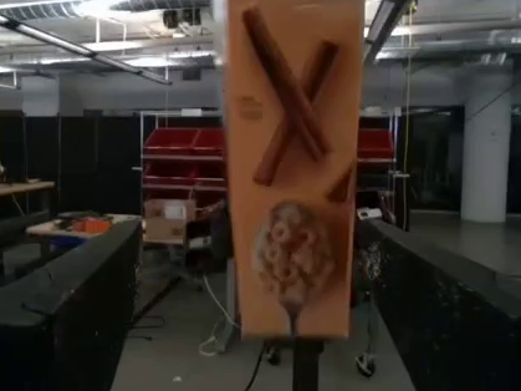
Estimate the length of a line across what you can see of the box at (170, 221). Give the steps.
Real size ≈ 31.3 cm
Edges: (170, 199), (170, 242)
Size in pixels = 242 − 199 = 43 px
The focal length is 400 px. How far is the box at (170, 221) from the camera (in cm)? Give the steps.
Depth = focal length × real size ÷ size in pixels = 400 × 31.3 ÷ 43 = 291.2 cm
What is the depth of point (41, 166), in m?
4.674
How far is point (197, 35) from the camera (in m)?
4.710
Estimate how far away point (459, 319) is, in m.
0.071
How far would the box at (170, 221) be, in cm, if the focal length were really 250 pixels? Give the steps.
Depth = focal length × real size ÷ size in pixels = 250 × 31.3 ÷ 43 = 182.0 cm
